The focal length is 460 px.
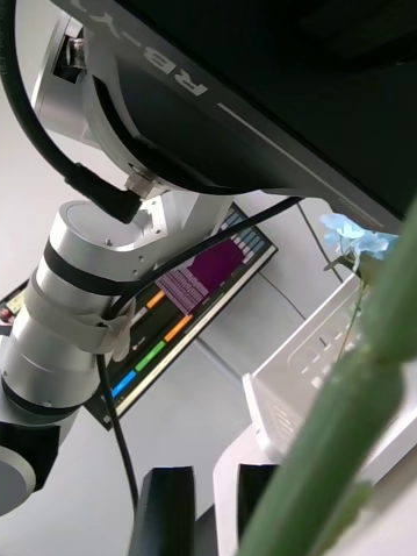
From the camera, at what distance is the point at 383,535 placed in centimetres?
44.1

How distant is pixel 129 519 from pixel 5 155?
1972mm

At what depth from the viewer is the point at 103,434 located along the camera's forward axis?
2.367 m

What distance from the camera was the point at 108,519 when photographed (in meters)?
2.430

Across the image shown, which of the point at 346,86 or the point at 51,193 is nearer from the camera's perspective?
the point at 346,86

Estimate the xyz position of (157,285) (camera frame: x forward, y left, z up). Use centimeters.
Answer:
(192.9, 21.5, -3.0)

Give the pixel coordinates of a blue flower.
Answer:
[356,235]

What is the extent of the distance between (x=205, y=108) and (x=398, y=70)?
1.49 inches

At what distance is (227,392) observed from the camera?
2342 millimetres

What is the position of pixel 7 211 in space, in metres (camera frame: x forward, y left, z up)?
(2.262, 1.007, 0.336)

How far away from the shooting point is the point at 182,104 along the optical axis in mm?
107

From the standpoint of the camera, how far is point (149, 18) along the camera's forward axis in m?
0.069

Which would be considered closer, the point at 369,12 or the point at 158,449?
the point at 369,12

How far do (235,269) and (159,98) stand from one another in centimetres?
194.8

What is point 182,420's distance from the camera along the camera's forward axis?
7.744ft

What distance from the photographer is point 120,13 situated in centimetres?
7.1
